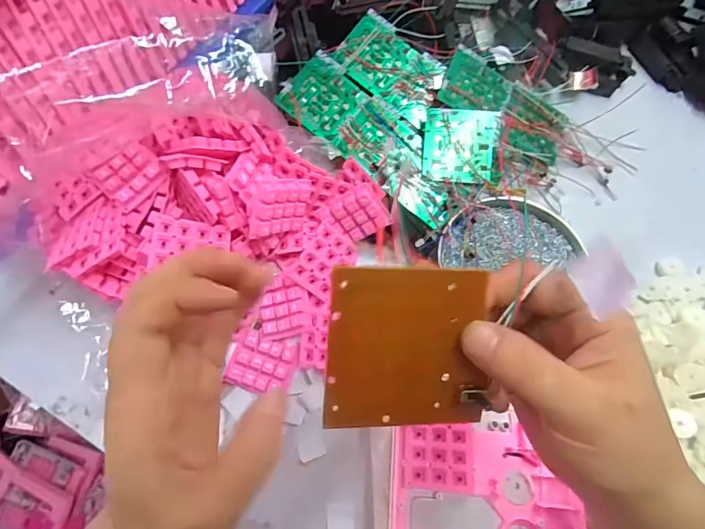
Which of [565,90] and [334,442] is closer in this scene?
[334,442]

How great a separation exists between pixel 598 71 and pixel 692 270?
0.790 ft

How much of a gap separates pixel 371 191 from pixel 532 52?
25.2cm

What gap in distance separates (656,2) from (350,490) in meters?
0.610

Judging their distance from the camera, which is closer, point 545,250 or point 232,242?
point 232,242

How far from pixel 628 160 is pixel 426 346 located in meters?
0.409

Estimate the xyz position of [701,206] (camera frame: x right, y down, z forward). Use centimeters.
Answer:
(35.7, -6.0, 42.8)

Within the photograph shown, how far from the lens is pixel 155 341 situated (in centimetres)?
16.3

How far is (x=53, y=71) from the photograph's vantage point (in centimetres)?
38.2

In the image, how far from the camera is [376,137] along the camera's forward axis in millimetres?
422

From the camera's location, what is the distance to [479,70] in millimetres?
437

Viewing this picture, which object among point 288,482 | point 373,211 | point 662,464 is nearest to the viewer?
point 662,464

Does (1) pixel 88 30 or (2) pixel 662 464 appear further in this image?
(1) pixel 88 30

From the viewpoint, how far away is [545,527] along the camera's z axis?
298mm

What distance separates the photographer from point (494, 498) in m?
0.310

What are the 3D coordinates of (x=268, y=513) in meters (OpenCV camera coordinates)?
(-0.066, 0.196, 0.330)

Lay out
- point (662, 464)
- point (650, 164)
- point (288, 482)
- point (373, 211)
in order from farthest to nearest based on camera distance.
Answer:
point (650, 164), point (373, 211), point (288, 482), point (662, 464)

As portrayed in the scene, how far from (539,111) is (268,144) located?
0.955 ft

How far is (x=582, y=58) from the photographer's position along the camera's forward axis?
47.0 centimetres

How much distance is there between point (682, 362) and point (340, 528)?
0.321 metres

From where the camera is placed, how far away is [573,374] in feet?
0.545

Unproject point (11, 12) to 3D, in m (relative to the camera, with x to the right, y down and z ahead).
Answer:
(-0.275, -0.204, 0.337)

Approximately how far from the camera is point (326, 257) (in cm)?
38.0
